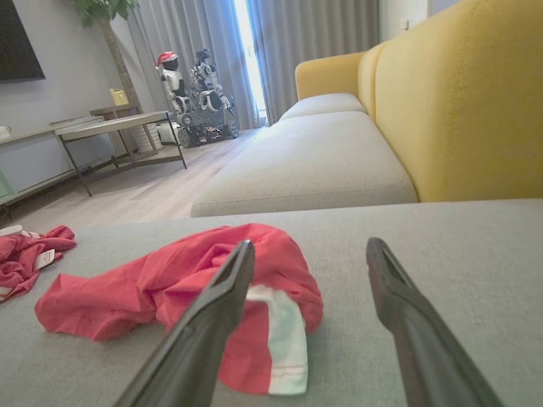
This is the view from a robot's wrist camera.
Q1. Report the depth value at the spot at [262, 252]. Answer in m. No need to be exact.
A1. 0.20 m from the camera.

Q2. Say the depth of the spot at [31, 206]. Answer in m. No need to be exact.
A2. Estimated at 2.36 m.

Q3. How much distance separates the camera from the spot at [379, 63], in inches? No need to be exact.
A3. It's 51 in away.

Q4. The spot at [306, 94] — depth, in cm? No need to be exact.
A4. It's roughly 288 cm from the lens.

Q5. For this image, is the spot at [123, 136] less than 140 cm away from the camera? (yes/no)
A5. no

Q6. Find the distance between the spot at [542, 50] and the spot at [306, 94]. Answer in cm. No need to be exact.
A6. roughly 263 cm

